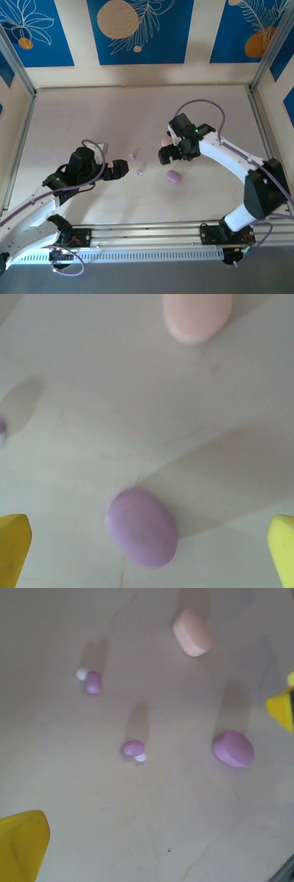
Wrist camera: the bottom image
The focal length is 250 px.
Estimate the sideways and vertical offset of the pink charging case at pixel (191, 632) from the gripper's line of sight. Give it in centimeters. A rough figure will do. Right 3 centimeters and up 5 centimeters.
